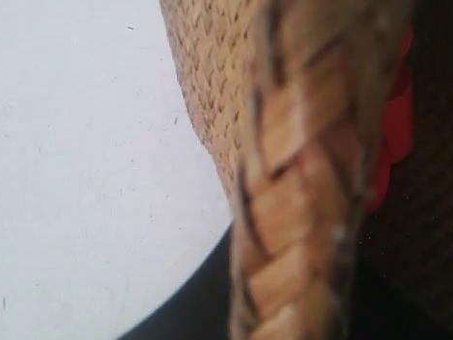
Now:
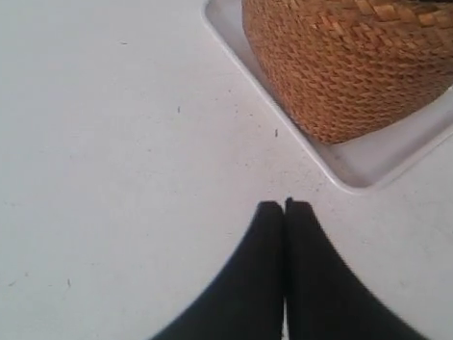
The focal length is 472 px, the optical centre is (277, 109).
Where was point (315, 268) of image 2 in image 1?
on the gripper
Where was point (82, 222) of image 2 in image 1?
[28, 229]
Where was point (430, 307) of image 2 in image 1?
out of view
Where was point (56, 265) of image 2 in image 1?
out of view
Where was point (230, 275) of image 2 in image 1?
on the gripper
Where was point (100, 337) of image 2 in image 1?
out of view
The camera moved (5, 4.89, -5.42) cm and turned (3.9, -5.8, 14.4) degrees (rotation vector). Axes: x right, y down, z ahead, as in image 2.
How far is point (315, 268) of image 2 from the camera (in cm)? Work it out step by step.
Same point in image 1: it moves with the camera, so can't triangulate
Estimated depth ≈ 8.4 cm
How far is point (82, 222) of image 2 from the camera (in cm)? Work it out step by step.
Same point in image 1: (28, 229)
Lens distortion: small
Corrected for the turn = (28, 229) rotated by (-3.9, 5.8, -14.4) degrees = (121, 309)
Disparity in y = 309 − 222 = 87 px
Pixels from centre = 309 − 109 = 200 px
Depth = (focal length × move down − pixels from centre × move ahead) / disparity = (472 × 4.89 − 200 × (-5.42)) / 87 = (2308.08 − (-1084)) / 87 = 3392.08 / 87 = 39.0 cm
